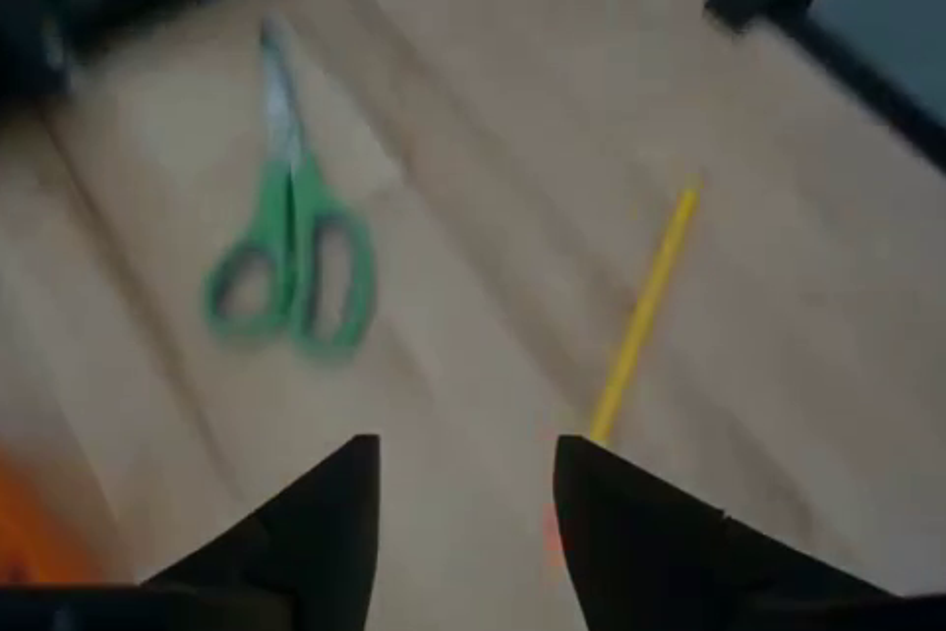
the yellow pencil at <644, 323> horizontal side vs hand ... Right
end effector to the yellow pencil at <644, 323> axial ... 15 centimeters
